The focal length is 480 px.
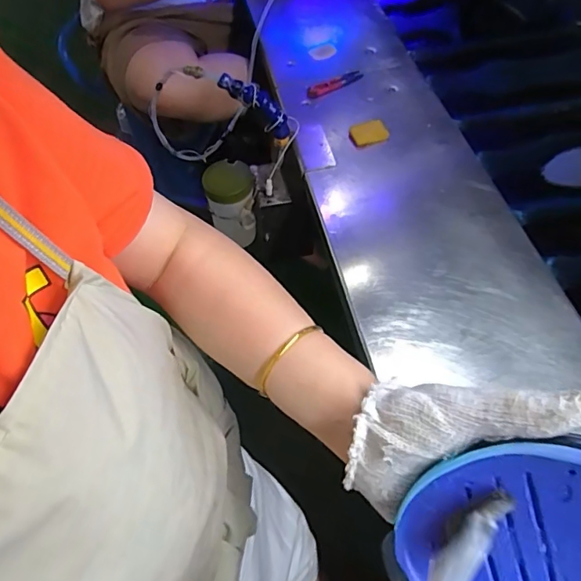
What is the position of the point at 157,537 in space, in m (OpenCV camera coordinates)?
(-0.064, 0.114, 0.241)

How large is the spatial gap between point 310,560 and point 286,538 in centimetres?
8.4

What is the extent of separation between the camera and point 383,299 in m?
0.576

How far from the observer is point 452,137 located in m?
0.699

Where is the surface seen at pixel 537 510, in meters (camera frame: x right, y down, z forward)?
(0.119, 0.105, 0.262)

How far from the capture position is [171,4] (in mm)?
910

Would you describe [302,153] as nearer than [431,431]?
No

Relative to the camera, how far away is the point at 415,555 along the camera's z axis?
0.940ft

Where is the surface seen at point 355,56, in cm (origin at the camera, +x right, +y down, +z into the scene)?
(11.3, -41.1, 80.7)

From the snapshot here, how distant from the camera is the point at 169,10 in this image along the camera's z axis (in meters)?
0.906

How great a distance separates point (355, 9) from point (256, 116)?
1.187ft

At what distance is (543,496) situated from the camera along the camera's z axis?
25.9cm

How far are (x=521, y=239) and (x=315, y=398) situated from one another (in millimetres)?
414

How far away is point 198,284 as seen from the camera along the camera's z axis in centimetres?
34.1

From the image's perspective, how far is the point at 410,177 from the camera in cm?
66.7

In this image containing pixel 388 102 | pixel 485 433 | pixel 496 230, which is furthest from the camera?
pixel 388 102

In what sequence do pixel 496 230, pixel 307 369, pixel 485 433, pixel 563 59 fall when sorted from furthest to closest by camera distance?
1. pixel 563 59
2. pixel 496 230
3. pixel 307 369
4. pixel 485 433

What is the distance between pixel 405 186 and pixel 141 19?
634 millimetres

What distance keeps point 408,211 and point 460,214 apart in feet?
0.211

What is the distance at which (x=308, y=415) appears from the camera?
13.13 inches

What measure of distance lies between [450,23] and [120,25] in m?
0.655

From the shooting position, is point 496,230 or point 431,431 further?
point 496,230

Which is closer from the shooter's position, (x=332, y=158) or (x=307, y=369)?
(x=307, y=369)
